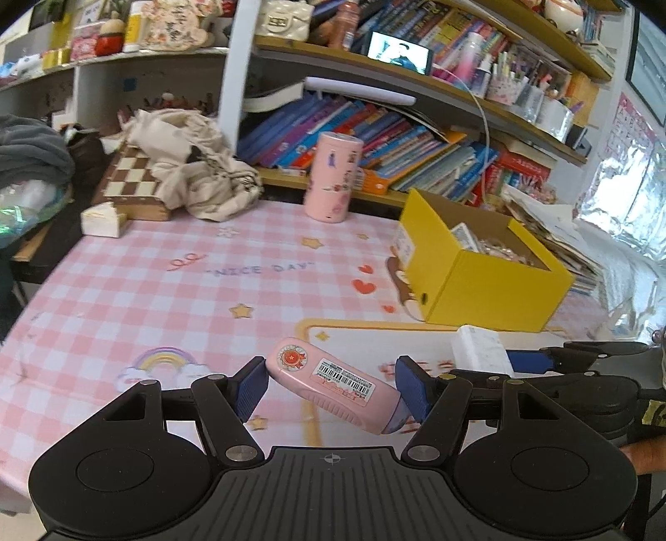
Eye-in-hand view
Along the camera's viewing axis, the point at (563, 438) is 54 mm out.
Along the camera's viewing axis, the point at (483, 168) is 713 mm out.
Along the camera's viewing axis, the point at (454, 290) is 373 mm out.
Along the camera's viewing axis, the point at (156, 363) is 263 mm out.
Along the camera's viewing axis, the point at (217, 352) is 294 mm out.
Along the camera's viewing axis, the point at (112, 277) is 334 mm out.
